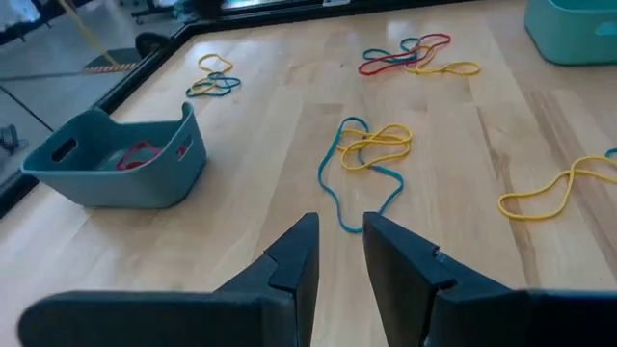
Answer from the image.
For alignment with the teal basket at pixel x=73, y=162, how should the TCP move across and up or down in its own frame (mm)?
left: 267 mm, down: 44 mm
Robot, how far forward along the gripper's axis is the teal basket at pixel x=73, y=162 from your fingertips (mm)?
approx. 221 mm
